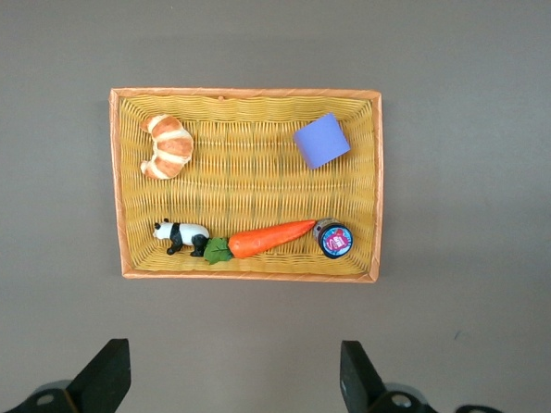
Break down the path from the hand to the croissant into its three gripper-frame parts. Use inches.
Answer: 4.5 left, 6.1 up, 15.2 forward
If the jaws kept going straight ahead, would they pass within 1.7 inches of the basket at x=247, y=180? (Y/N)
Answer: N
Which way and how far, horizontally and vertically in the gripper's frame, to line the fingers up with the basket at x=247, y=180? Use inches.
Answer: 0.3 left, 3.9 up
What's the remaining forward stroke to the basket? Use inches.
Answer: 17.1
